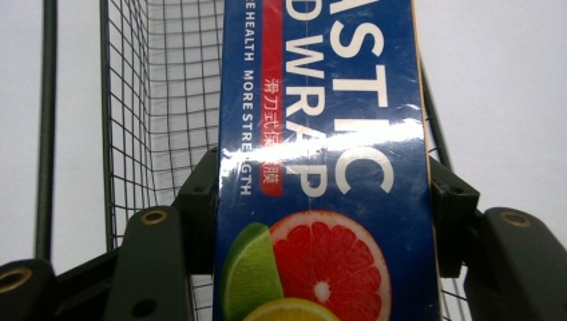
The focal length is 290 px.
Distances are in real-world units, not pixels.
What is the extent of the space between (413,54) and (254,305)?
7.9cm

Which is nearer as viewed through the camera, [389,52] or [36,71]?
[389,52]

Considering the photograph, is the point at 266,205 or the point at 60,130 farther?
the point at 60,130

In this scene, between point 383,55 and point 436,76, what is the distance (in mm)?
178

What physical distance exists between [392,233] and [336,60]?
48mm

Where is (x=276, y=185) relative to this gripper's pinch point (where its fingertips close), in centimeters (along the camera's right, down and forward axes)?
(-1.2, 0.0, -3.9)

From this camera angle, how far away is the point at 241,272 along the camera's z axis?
70 millimetres

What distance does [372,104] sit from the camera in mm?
78

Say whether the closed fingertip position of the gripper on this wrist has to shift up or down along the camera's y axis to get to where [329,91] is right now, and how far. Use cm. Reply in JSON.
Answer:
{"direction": "up", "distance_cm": 2.5}

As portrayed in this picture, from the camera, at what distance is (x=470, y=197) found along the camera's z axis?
71 mm

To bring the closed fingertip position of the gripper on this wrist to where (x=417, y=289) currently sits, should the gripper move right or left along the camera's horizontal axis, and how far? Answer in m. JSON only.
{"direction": "right", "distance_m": 0.022}

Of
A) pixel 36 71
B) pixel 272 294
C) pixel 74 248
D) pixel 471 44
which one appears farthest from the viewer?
pixel 471 44

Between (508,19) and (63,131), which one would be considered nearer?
(63,131)

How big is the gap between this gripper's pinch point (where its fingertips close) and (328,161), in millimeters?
38

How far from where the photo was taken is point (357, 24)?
8.3cm

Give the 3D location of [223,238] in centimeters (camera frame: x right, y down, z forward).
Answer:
(-1.4, 2.0, 7.2)

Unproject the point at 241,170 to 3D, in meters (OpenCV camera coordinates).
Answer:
(-0.011, 0.003, 0.075)

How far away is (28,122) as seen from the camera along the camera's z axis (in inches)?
8.11

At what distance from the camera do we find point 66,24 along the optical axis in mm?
225

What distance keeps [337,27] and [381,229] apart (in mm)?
57

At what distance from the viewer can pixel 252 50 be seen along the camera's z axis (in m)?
0.081

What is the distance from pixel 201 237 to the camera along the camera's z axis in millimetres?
75

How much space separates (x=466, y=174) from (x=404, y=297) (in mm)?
179

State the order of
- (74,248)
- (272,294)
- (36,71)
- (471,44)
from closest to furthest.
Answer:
(272,294), (74,248), (36,71), (471,44)

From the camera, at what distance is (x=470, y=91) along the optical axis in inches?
8.91

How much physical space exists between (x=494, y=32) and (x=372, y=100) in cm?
23.9

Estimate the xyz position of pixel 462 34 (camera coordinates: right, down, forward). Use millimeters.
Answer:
(149, -104, 237)
